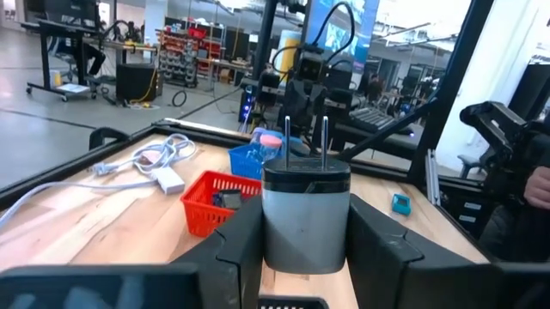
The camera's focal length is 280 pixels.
Q: The surface at 93,169 — depth?
A. 0.495 meters
B. 1.046 meters
C. 0.234 meters
A: A
Q: Is the surface at 401,60 in front of the white plug block located at 306,225, as seen from the camera?
A. Yes
B. No
A: B
Q: Which has the lower depth value, the surface at 455,192 or the surface at 128,42?
A. the surface at 128,42
B. the surface at 455,192
A: B
